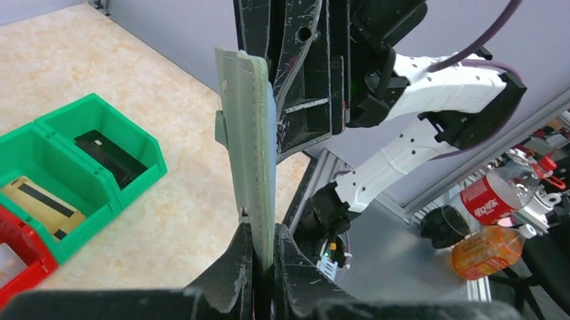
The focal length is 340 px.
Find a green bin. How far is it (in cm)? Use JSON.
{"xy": [26, 152], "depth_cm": 51.3}
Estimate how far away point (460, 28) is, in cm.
66.1
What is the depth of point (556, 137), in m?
0.898
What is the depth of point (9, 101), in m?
0.589
